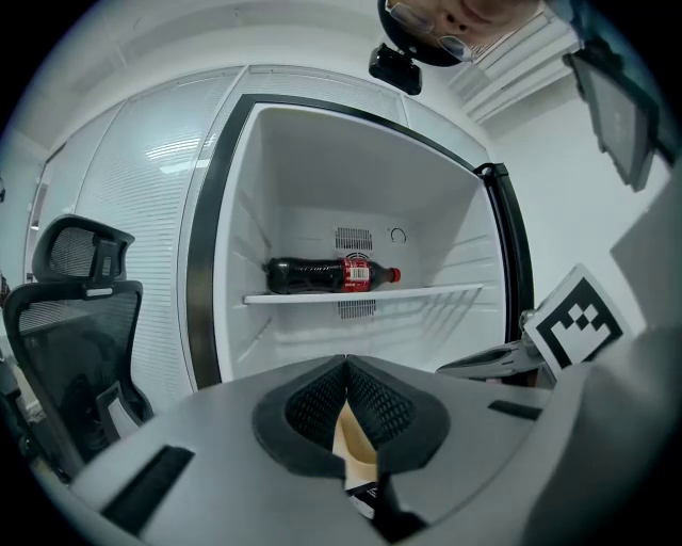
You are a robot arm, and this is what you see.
If I'm looking through this camera, how far away is the cola bottle at (330, 276) (cm)?
=> 25.1 centimeters
the depth at the spot at (366, 157) (cm)?
=> 19.5 centimeters
Tell me the distance between the camera and the spot at (368, 238). Answer in cm.
=> 36.4 centimeters
